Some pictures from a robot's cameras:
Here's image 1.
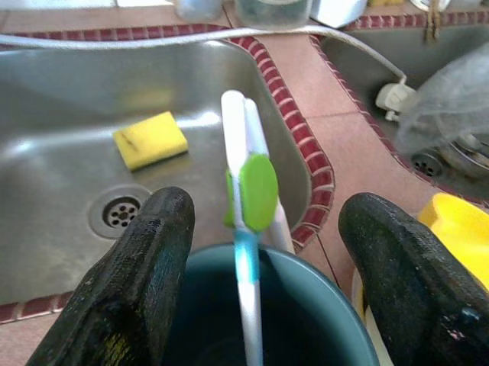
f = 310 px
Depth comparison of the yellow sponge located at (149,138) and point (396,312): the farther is the yellow sponge located at (149,138).
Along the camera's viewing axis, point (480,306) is 5.5 centimeters out.
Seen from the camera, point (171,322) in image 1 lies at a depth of 7.8 centimeters.
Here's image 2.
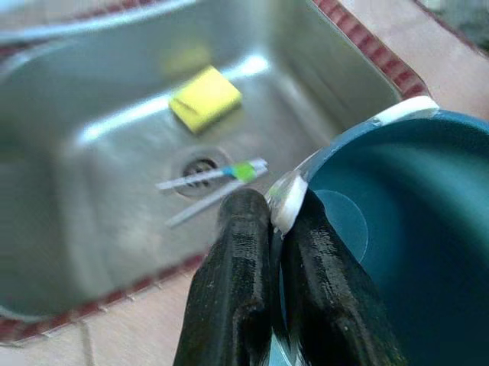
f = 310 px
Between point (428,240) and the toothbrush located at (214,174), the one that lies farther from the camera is the toothbrush located at (214,174).
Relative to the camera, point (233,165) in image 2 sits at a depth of 43.6 centimeters.
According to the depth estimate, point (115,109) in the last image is 45.9 centimeters from the camera.
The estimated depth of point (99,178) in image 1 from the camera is 44.2 centimeters.
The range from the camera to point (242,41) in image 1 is 40.0 centimeters.
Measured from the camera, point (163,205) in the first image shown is 8.7 centimeters away.
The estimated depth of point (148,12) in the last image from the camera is 36.9 centimeters.
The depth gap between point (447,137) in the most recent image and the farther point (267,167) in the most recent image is 35.8 centimeters.
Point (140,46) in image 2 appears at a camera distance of 40.2 centimeters.
